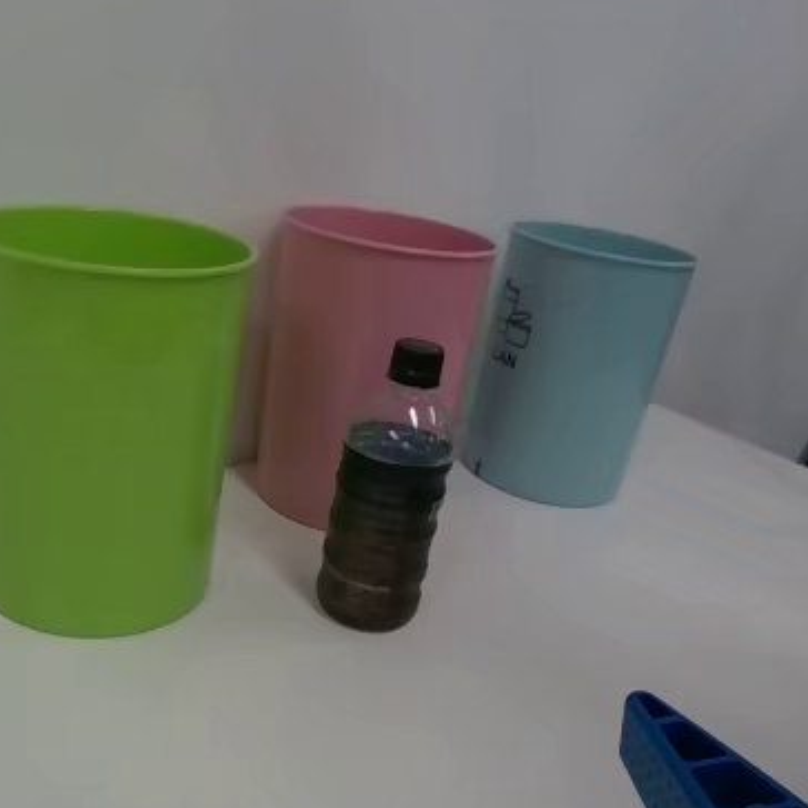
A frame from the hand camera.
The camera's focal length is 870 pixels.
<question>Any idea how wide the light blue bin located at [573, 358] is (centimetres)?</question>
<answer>14.4 centimetres.</answer>
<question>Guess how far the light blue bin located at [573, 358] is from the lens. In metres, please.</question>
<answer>0.675 metres.</answer>
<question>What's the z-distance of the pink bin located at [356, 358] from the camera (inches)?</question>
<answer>22.5 inches.</answer>
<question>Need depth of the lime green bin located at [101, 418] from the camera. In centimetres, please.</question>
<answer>43.2 centimetres.</answer>
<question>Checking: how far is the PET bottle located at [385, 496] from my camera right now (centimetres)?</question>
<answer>48.3 centimetres.</answer>
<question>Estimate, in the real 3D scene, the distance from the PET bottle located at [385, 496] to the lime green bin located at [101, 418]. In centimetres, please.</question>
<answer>15.9 centimetres.</answer>
